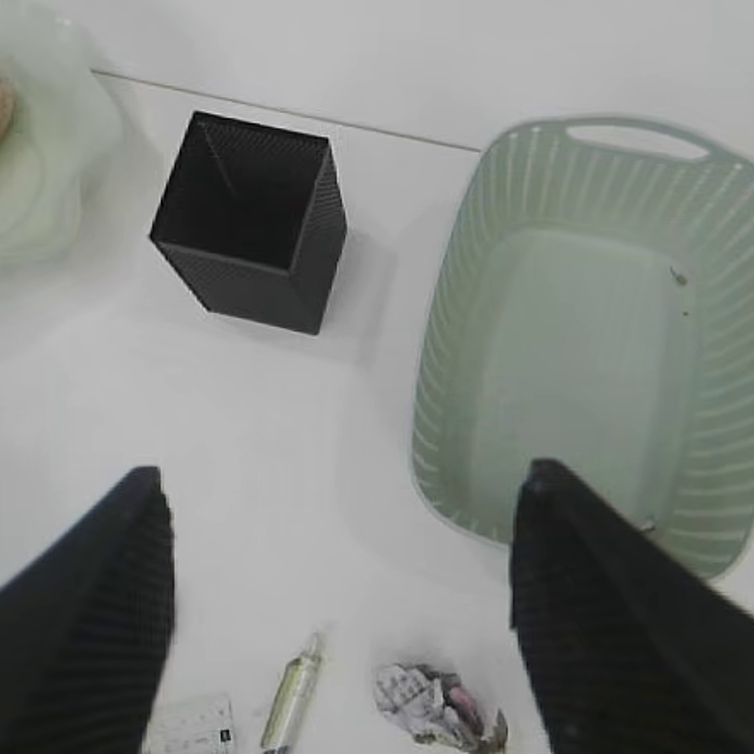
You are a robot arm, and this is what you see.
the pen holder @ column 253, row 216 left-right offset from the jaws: left: 4.4 centimeters
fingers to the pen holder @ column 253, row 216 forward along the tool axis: 39.3 centimeters
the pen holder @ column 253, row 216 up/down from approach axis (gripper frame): down: 8.6 centimeters
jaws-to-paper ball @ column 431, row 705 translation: right: 5.0 centimeters, then down: 27.8 centimeters, then forward: 19.9 centimeters
